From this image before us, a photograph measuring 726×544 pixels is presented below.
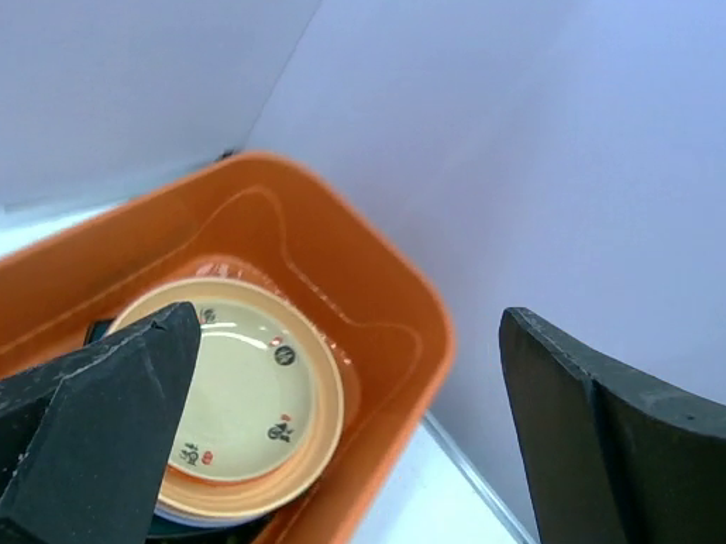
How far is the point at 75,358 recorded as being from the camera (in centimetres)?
10.5

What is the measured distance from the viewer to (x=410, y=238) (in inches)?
26.19

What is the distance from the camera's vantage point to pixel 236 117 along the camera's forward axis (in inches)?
28.31

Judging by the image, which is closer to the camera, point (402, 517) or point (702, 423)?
point (702, 423)

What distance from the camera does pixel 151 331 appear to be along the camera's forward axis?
12.2 cm

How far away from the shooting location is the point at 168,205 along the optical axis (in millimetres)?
462

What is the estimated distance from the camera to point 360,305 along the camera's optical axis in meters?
0.60

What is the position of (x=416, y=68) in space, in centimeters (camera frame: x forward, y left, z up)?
(59.2, -5.8, 22.1)

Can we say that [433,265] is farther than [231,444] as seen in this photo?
Yes

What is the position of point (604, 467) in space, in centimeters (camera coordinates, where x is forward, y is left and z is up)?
(8.5, -3.7, -3.0)

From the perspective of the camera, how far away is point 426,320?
0.55m

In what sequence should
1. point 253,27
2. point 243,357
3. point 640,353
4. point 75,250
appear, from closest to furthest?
point 75,250 < point 243,357 < point 640,353 < point 253,27

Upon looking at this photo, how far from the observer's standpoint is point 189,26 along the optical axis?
21.39 inches

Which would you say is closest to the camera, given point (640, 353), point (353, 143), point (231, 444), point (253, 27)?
point (231, 444)

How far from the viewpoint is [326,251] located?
1.931 feet

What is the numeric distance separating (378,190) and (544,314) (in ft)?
0.79

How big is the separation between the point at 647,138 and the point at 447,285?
0.875ft

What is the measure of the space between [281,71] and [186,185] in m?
0.30

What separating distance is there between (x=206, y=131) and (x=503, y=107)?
0.38 meters

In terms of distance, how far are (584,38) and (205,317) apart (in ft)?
1.38

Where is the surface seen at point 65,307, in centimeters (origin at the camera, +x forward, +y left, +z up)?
(44.2, 23.8, -2.9)

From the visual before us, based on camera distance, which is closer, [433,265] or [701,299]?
[701,299]
